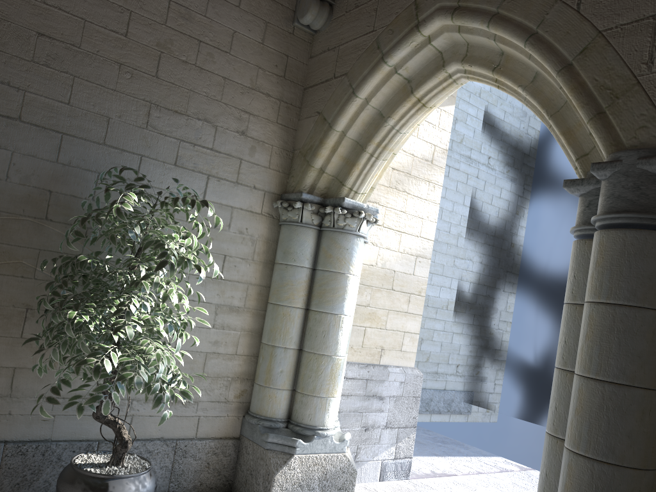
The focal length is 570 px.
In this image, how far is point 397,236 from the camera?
12.8 feet

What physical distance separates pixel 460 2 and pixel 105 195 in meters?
1.82

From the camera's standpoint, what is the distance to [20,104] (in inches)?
98.4

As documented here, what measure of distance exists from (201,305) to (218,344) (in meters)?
0.24

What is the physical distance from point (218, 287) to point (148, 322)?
722 mm

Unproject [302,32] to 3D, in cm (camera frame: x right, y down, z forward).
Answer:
(-15, -141, 335)

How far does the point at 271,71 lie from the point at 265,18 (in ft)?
0.94

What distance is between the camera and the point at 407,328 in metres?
4.02

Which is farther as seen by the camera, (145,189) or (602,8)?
(145,189)

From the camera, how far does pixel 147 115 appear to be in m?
2.83

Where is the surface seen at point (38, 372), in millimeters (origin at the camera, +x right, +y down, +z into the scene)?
(-1251, 433, 2455)

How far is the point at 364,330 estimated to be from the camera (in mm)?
3777

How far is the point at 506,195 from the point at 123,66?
2899 mm

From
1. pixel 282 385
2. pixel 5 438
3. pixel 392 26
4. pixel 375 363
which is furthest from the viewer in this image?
pixel 375 363

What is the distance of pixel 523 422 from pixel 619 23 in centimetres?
768

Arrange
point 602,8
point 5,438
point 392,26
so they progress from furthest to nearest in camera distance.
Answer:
point 392,26 > point 5,438 > point 602,8

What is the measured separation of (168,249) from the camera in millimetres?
2251

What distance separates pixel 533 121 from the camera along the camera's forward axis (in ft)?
14.1

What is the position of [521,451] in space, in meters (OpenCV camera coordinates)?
(2.92, 2.70, 8.55)

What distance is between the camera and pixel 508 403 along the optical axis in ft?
13.3

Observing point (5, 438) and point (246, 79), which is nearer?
point (5, 438)

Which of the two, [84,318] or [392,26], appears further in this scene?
[392,26]

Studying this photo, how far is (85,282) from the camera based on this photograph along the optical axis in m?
2.33
